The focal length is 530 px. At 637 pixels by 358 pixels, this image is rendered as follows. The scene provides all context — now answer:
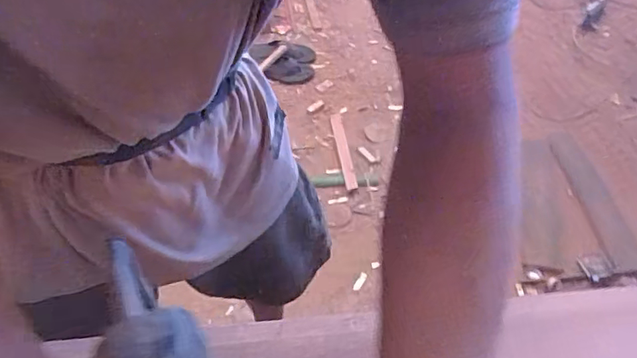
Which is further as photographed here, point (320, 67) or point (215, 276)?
point (320, 67)

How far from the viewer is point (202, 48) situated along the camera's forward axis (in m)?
0.349

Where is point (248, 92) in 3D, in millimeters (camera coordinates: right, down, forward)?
(-71, -87, 530)

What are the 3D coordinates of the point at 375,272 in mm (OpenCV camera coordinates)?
(166, 272, 1548)

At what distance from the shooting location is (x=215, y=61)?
1.179 feet

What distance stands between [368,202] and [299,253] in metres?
0.899

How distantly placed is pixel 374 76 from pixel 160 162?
164.6cm

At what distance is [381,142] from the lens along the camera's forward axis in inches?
71.33

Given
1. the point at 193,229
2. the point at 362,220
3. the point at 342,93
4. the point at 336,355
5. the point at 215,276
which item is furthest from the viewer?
the point at 342,93

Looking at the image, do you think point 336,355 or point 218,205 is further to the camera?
point 218,205

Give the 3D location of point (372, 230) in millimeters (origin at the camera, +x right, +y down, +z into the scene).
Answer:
(161, 153, 1589)

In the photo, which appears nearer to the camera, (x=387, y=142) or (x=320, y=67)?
(x=387, y=142)

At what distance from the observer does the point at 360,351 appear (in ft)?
1.291

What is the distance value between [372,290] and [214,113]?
1.095m

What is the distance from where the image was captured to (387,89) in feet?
6.572

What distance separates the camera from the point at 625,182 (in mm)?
1818

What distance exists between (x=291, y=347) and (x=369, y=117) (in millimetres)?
1578

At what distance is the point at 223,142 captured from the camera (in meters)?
0.521

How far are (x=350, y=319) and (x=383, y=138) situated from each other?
145.6 cm

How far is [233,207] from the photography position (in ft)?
1.951

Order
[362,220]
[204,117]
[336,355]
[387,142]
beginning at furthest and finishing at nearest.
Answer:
[387,142] → [362,220] → [204,117] → [336,355]

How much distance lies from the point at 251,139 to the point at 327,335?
0.768 feet

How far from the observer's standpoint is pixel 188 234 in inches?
22.04
